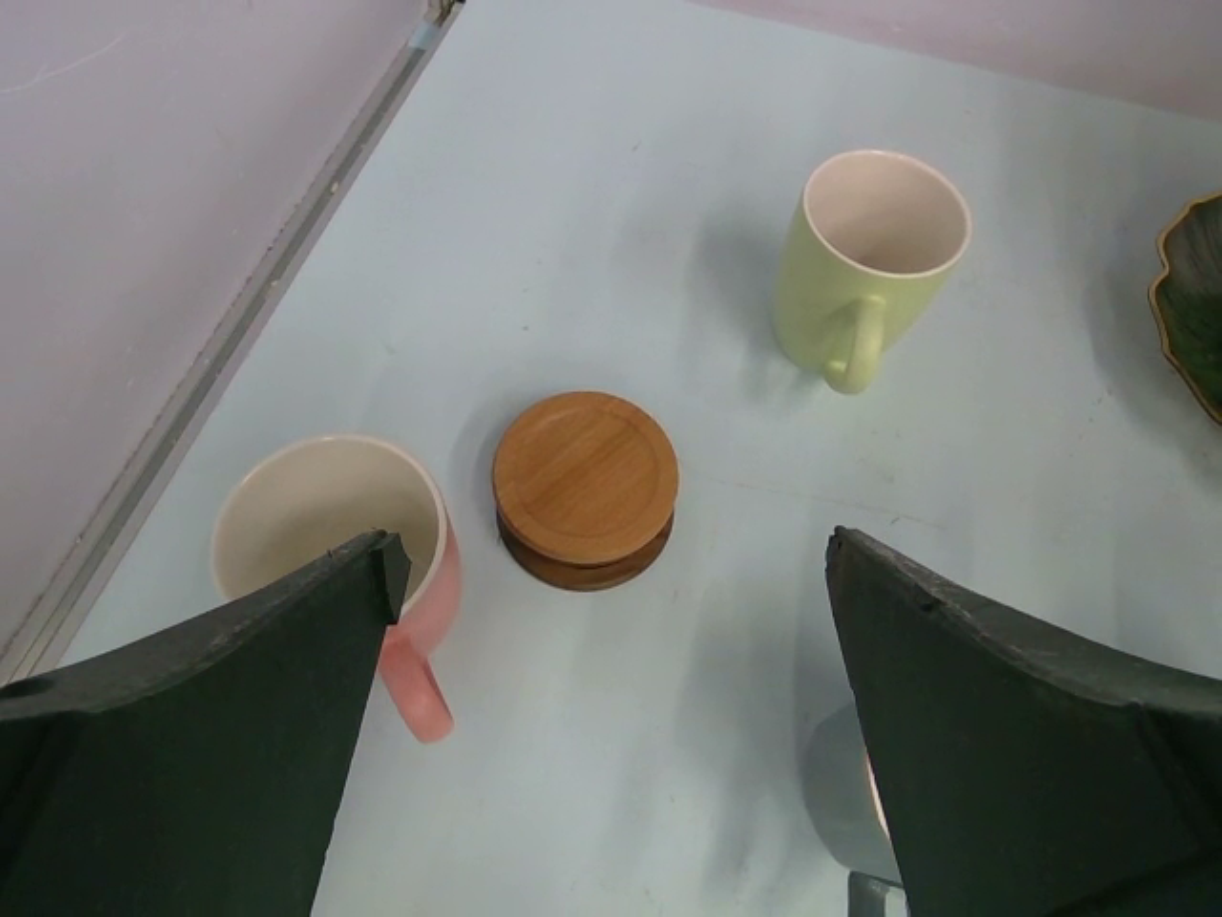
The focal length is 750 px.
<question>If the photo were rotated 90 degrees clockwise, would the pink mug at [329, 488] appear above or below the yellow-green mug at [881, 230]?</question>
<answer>Above.</answer>
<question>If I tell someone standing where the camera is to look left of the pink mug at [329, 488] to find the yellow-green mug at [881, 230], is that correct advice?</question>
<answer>No.</answer>
